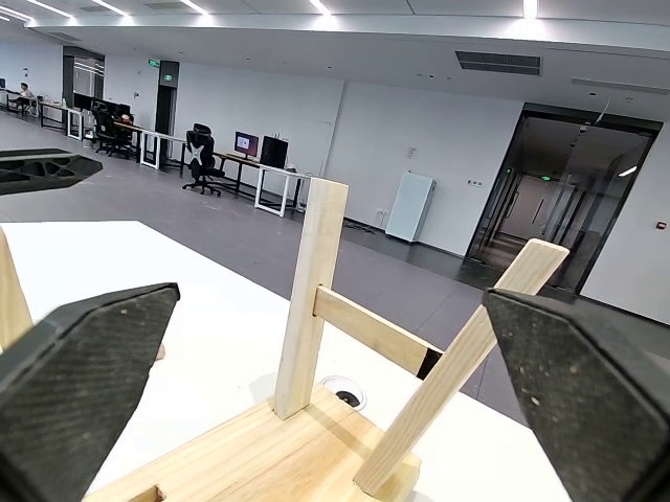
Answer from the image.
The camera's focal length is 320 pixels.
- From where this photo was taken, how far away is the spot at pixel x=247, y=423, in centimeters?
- 27.5 cm.
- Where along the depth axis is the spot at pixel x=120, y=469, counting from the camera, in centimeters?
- 22.9 cm.
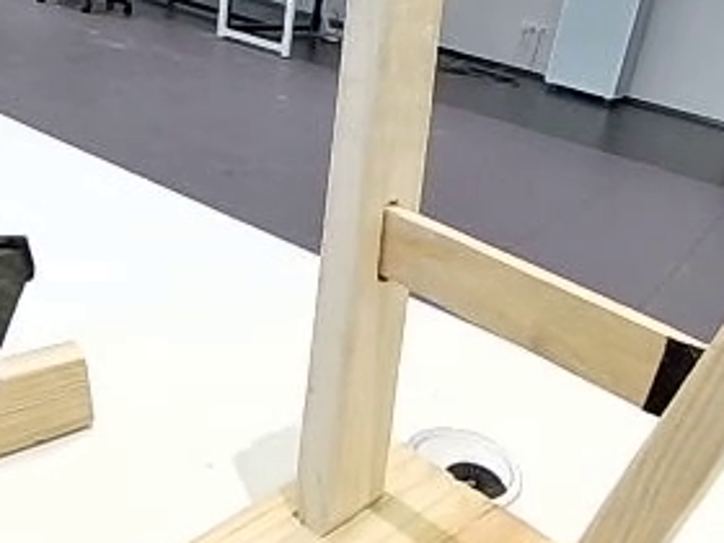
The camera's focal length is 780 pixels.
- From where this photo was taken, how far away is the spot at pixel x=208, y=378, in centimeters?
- 42.0 cm.
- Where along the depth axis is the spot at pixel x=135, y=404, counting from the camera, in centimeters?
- 38.8 cm.
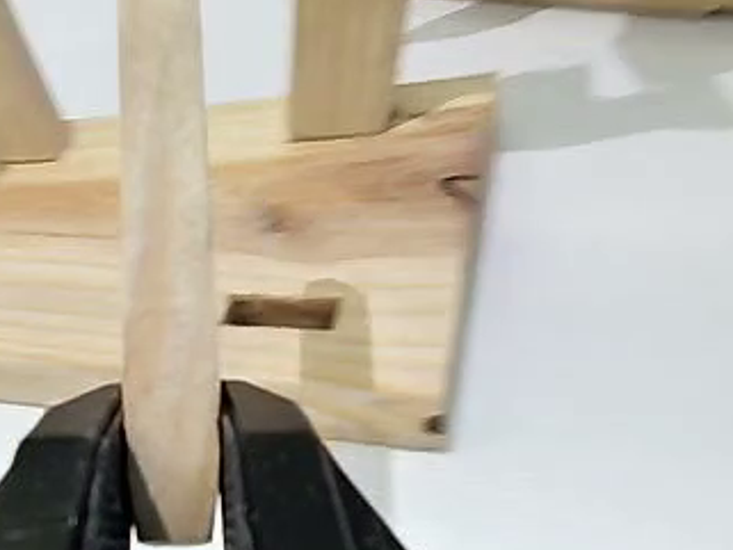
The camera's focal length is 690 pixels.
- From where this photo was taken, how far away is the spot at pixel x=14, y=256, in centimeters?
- 25.3 cm.
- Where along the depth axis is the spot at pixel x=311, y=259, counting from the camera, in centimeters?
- 22.9 cm.
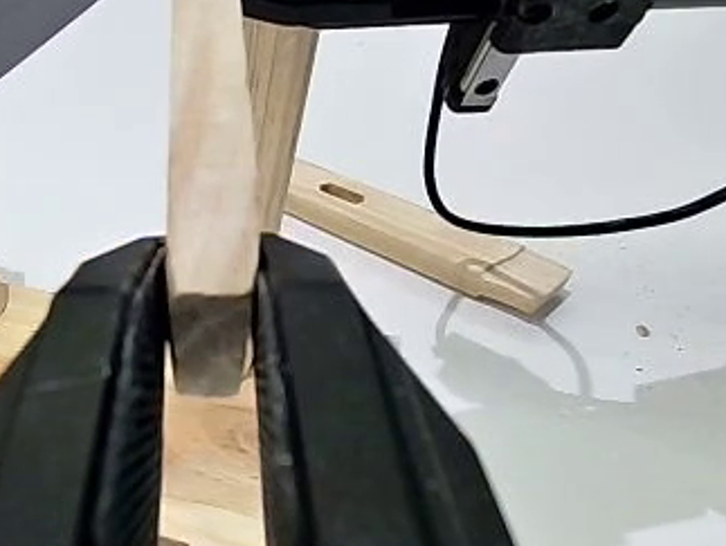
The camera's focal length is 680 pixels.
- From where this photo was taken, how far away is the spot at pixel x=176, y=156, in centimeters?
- 9.4 cm.
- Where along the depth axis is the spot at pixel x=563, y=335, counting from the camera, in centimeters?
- 37.8 cm.
